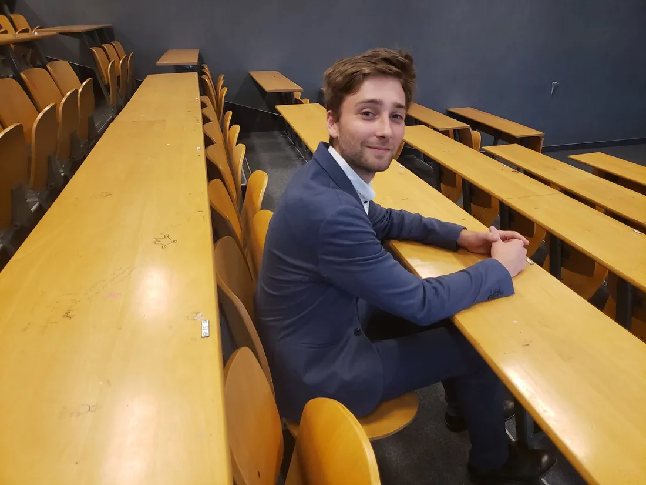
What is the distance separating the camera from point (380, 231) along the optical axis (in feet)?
4.27

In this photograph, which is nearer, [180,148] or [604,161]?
[180,148]

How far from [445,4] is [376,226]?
172 inches

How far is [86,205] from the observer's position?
4.32 ft

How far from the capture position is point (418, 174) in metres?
3.98

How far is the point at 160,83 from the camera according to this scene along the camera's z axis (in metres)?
3.34

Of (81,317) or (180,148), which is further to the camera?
(180,148)

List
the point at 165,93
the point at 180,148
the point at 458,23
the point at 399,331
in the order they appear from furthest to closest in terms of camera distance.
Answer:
the point at 458,23, the point at 165,93, the point at 180,148, the point at 399,331

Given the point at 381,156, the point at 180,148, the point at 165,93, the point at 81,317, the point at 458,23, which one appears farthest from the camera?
the point at 458,23

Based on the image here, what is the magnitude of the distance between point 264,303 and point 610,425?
755mm

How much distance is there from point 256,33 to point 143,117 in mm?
2592

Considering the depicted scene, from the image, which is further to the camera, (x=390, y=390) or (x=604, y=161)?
(x=604, y=161)

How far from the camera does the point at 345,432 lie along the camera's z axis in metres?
0.60

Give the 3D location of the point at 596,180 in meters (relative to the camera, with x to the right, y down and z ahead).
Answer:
(1.59, -0.36, 2.39)

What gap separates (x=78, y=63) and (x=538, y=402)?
533 centimetres

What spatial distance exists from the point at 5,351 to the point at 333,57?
4.61 meters

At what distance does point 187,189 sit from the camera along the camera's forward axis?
1450mm

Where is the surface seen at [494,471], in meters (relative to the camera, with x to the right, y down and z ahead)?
(0.51, 0.68, 1.22)

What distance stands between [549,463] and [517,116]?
5035 millimetres

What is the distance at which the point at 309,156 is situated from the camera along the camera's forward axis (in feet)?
11.7

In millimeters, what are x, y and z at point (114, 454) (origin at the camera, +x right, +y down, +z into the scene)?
(-299, 304, 590)

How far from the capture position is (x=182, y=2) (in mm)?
4195

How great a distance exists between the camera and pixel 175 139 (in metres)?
1.99
